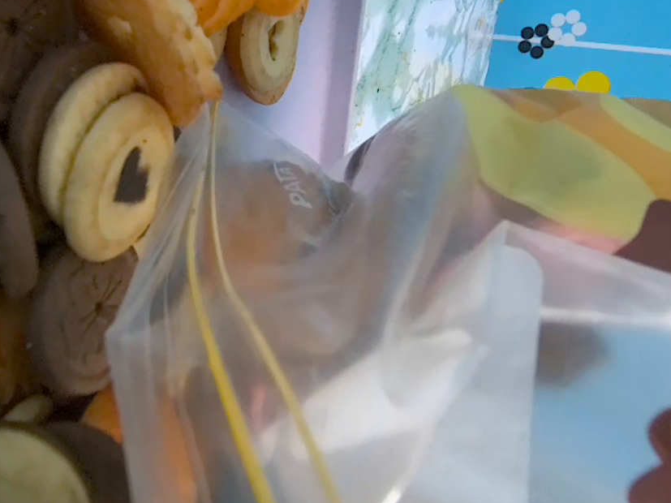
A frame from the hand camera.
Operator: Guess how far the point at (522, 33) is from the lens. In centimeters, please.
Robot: 59.3 centimeters
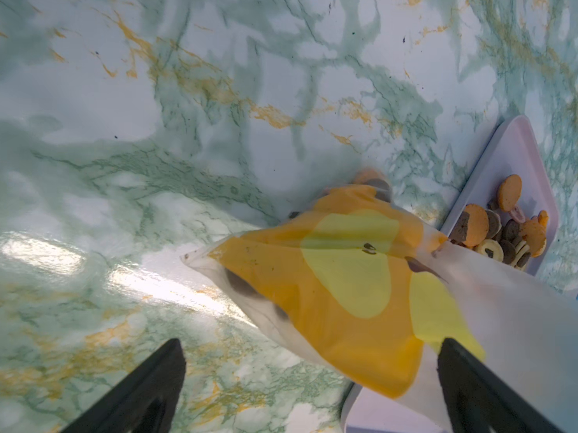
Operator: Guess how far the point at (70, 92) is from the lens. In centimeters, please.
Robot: 12.6 centimeters
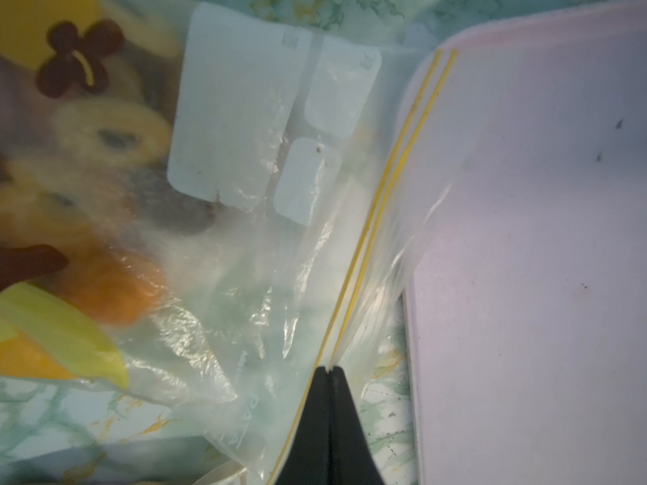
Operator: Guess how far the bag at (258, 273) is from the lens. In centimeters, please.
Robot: 13.0 centimeters
